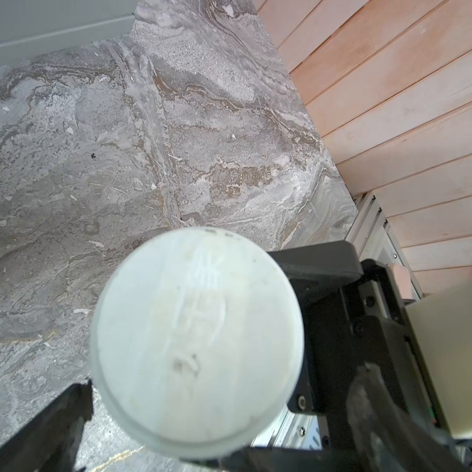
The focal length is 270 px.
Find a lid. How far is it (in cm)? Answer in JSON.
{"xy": [196, 330], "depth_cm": 7.8}
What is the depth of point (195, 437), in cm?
6.8
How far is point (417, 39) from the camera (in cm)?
40.7
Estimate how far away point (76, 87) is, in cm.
25.0
